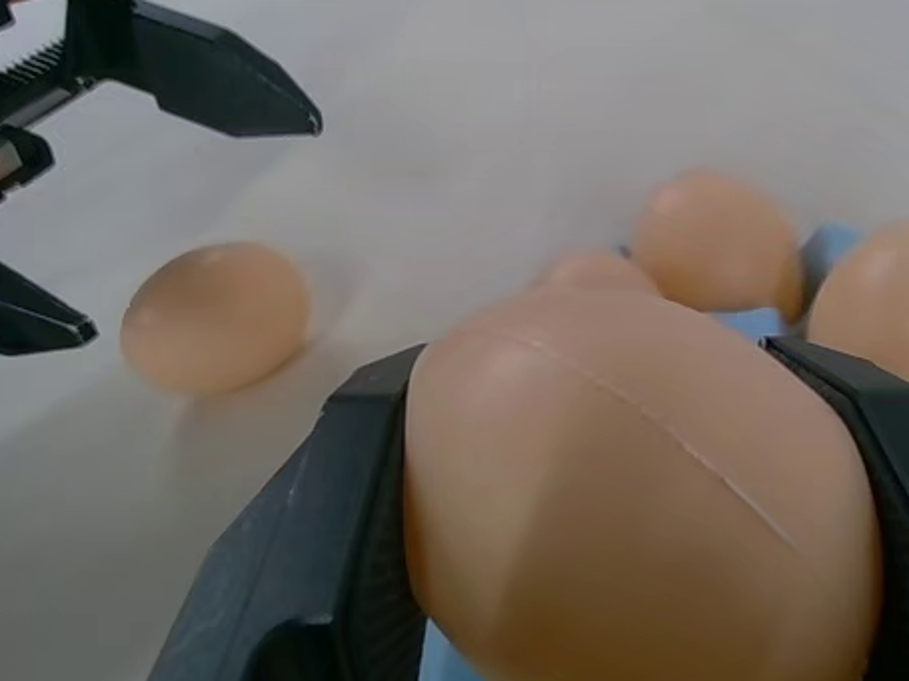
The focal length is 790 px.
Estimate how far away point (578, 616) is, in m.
0.062
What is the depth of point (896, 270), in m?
0.164
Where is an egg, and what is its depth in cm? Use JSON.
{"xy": [642, 532], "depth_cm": 6.1}
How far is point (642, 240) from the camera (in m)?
0.204
